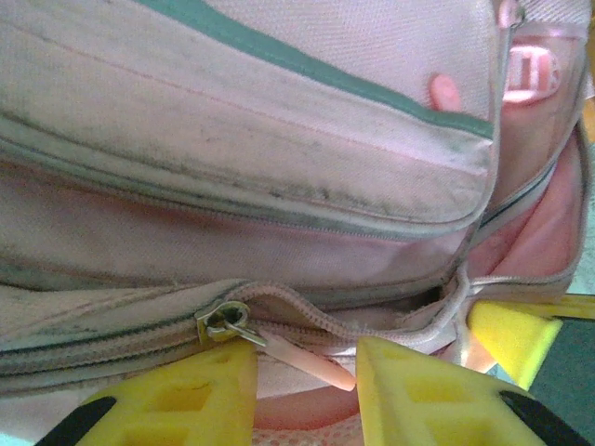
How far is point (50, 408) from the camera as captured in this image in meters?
0.079

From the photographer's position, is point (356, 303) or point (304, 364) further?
point (356, 303)

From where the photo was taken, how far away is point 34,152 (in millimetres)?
77

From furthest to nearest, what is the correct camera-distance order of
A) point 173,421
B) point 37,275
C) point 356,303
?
point 356,303 > point 37,275 > point 173,421

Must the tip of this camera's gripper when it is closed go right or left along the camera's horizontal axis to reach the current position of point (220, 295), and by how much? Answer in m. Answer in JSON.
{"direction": "left", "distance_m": 0.021}

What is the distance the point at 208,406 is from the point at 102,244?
1.88 inches

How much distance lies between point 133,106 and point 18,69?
2.2 centimetres

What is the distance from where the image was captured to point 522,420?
5.6 cm

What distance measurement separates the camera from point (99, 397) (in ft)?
0.213

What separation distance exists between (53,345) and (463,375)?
8.3 centimetres

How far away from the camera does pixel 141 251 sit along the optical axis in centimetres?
8.9

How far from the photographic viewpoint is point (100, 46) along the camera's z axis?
82mm

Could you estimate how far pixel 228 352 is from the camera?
0.082m

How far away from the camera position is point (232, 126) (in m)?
0.098

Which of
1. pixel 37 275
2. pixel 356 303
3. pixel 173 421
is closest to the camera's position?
pixel 173 421

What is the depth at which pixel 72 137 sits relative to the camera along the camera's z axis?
0.079 meters

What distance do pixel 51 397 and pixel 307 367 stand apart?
6.0 centimetres

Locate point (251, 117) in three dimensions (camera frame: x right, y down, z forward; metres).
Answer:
(-0.014, -0.029, 0.100)

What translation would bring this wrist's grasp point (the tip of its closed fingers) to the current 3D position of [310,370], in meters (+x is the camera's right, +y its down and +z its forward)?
(0.001, 0.006, 0.005)

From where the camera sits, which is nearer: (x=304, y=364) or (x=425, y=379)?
(x=425, y=379)

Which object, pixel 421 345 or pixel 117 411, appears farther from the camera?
pixel 421 345

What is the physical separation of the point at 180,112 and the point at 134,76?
0.013 meters

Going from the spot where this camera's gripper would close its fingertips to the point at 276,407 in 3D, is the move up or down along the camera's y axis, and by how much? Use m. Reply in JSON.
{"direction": "down", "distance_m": 0.022}

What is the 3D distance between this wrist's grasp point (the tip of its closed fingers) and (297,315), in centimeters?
1.1

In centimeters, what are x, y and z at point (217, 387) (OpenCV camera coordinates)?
(-1.6, 3.1, 6.8)

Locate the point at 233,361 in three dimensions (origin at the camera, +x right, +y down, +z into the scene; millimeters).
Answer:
(-14, 30, 77)
